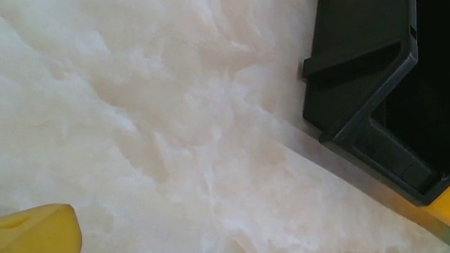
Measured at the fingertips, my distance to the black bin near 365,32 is 17.1 centimeters.
